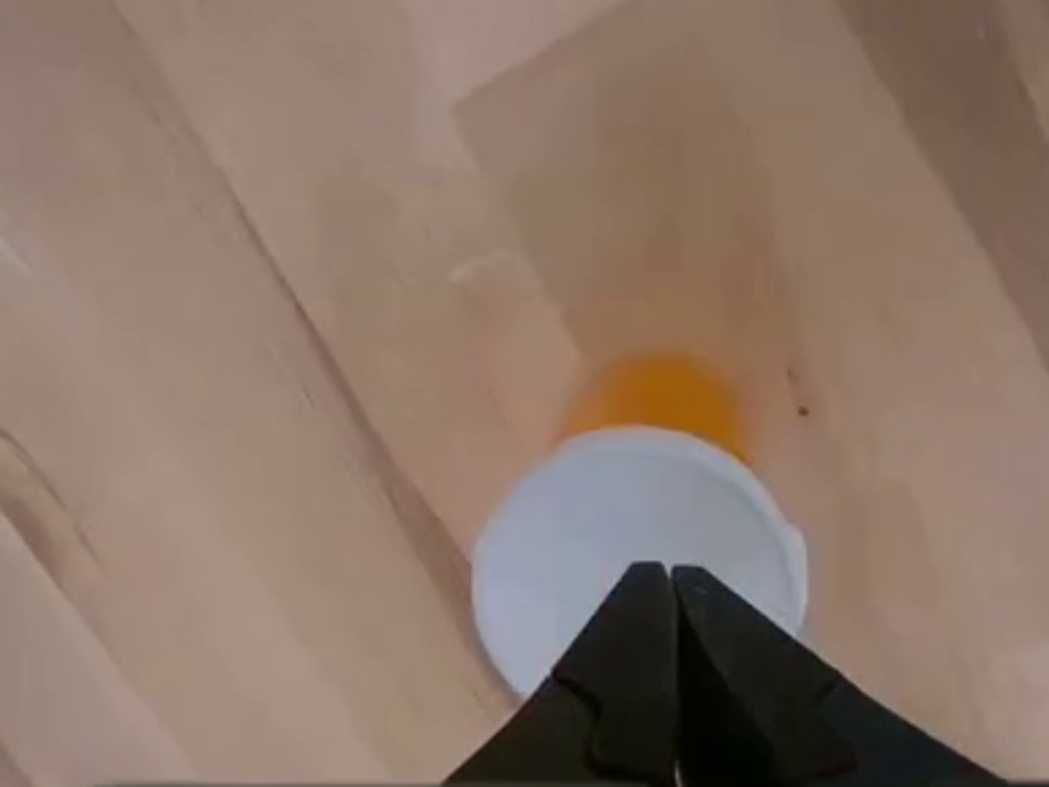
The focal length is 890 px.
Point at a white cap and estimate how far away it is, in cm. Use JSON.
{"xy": [638, 494], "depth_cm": 11.4}
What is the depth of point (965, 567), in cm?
18.6
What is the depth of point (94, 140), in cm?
17.5
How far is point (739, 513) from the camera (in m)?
0.114
